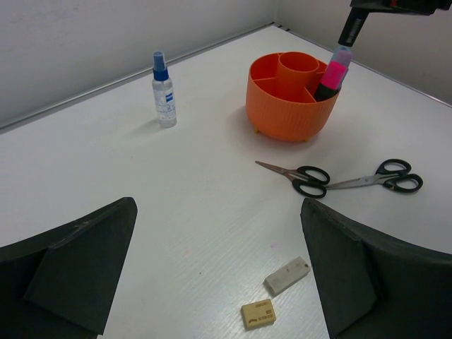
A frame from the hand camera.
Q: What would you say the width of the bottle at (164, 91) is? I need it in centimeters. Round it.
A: 3 centimeters
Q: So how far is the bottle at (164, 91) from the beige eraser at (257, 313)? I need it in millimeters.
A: 333 millimeters
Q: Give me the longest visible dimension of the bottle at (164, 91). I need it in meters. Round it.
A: 0.13 meters
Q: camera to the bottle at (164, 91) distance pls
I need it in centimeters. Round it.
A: 43 centimeters
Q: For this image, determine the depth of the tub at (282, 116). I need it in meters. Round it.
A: 0.41 meters
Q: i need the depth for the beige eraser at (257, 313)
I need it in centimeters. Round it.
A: 29 centimeters
